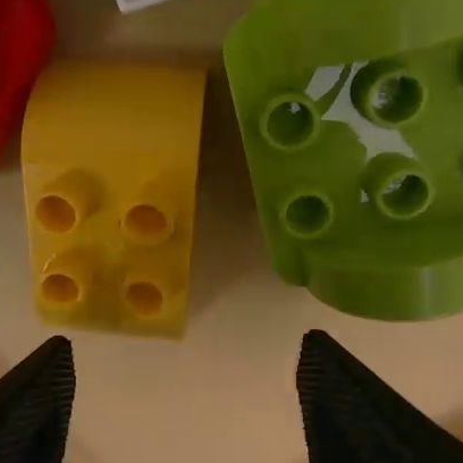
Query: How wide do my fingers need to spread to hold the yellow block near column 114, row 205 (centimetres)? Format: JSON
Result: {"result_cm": 3.2}
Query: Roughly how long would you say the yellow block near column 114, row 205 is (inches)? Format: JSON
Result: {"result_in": 2.1}
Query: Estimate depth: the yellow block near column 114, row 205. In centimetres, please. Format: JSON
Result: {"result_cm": 8.2}
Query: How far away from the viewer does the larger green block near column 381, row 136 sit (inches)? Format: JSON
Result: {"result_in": 2.9}
